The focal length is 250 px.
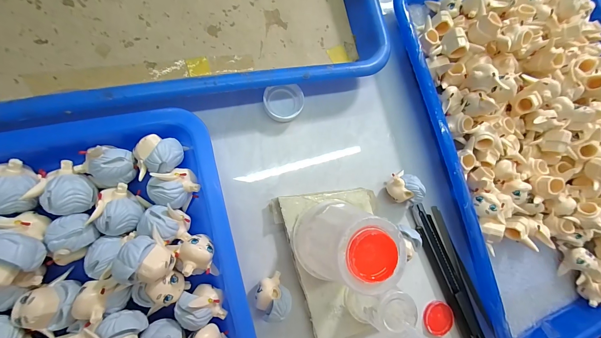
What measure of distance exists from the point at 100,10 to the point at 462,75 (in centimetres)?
27.5

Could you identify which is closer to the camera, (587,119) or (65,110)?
(65,110)

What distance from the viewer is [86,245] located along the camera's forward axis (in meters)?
0.141

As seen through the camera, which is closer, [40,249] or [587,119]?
[40,249]

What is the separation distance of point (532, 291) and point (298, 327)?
21.6 cm

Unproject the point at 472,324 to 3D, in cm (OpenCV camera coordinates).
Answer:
(14.0, 12.7, 20.6)

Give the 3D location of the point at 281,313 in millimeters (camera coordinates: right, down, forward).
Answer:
(-12, 91, 158)

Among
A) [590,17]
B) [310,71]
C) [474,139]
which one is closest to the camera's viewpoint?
[310,71]

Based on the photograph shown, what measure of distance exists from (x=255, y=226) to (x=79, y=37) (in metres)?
0.175

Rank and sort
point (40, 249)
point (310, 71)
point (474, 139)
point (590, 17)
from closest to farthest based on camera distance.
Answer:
point (40, 249)
point (310, 71)
point (474, 139)
point (590, 17)

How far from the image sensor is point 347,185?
205mm

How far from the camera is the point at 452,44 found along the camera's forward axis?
20.2 centimetres

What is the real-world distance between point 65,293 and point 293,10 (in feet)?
0.799

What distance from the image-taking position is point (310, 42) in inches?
8.29

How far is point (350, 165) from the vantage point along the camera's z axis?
208 mm

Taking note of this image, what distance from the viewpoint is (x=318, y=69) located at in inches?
7.05

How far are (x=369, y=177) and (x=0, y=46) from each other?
0.868ft

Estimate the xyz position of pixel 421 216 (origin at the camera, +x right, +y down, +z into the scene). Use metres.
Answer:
(0.102, 0.039, 0.212)

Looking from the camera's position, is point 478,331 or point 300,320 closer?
point 300,320

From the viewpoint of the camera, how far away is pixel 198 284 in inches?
6.41

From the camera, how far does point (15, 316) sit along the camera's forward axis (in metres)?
0.127

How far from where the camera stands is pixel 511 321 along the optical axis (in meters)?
0.218

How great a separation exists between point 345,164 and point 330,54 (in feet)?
0.308
